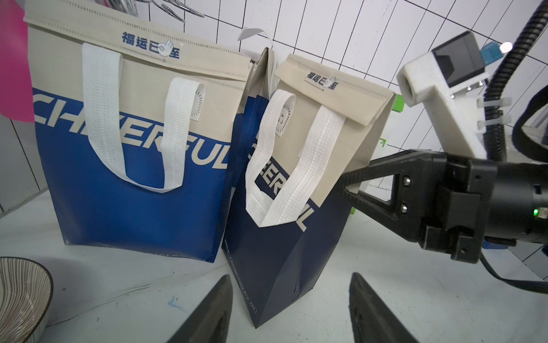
- the navy takeout bag @ column 282, row 238 horizontal offset from tool tip (cm; use signs: + is left): 0.1
- the bigger blue bag @ column 119, row 193 left/right of gripper: left
